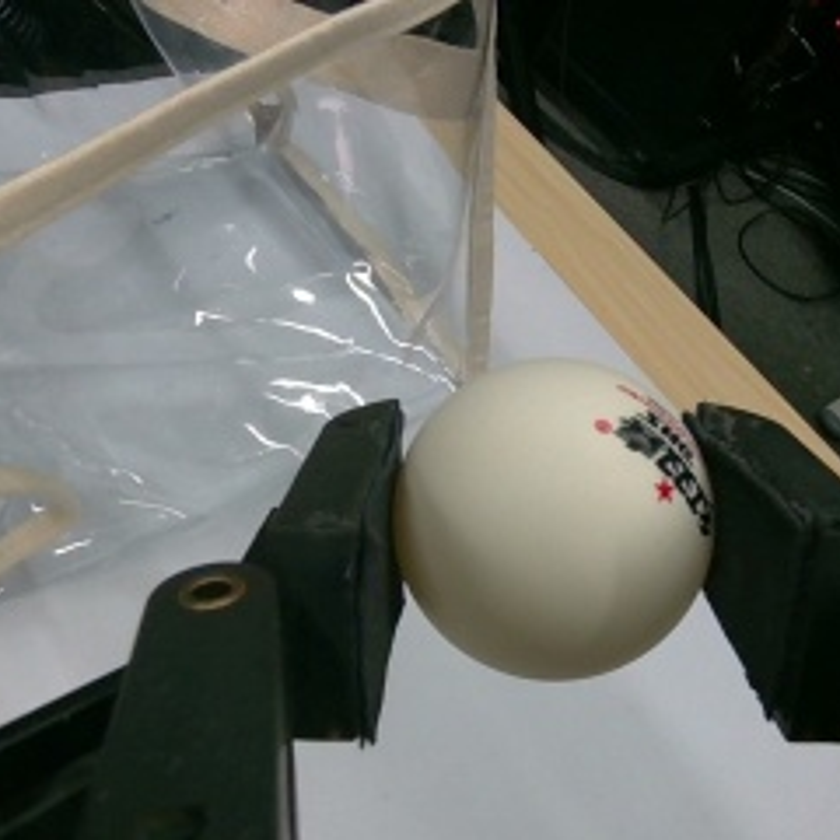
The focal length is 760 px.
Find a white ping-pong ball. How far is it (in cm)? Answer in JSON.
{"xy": [551, 495], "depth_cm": 8.0}
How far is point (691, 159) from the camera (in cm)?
163.0
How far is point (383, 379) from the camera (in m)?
0.371
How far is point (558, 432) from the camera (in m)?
0.083
